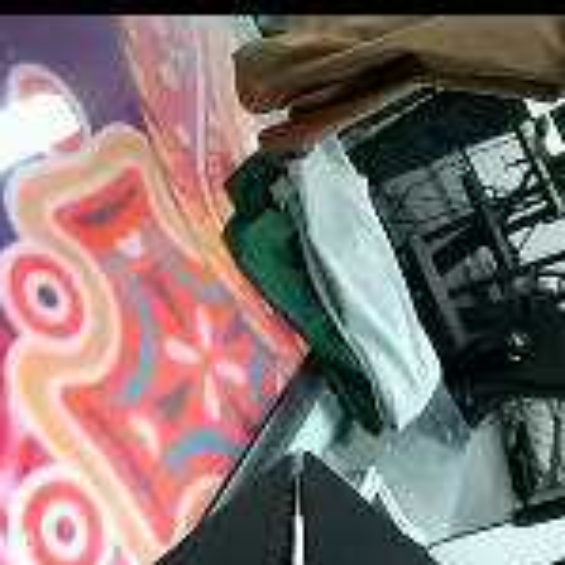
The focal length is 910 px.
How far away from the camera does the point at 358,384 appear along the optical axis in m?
0.985

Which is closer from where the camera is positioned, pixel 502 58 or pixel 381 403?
pixel 502 58

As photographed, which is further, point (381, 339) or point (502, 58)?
point (381, 339)

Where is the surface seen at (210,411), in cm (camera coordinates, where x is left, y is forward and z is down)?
(6.3, 79.0, 11.2)

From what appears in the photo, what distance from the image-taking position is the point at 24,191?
2.225 feet

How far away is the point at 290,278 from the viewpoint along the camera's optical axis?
0.951 m

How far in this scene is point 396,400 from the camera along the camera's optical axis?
0.988m

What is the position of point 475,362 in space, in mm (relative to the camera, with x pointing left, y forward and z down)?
(-385, 1805, 159)

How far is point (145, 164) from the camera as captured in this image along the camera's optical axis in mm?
831

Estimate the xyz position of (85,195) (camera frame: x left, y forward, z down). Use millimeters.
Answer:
(158, 738, -70)

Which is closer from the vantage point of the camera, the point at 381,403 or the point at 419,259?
the point at 381,403

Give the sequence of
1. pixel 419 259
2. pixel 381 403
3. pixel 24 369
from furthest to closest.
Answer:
pixel 419 259, pixel 381 403, pixel 24 369

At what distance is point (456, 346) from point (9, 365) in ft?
4.100

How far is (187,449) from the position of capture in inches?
29.24

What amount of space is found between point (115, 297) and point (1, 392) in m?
0.156

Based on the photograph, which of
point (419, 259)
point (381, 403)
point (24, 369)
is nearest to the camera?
point (24, 369)

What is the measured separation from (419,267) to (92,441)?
3.727ft

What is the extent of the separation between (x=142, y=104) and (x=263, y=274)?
0.201 metres

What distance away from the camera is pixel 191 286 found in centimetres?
82.5

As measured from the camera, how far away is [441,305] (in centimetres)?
172.2

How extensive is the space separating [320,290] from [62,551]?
18.05 inches

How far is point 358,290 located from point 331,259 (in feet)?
0.159

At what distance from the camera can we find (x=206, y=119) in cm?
96.2
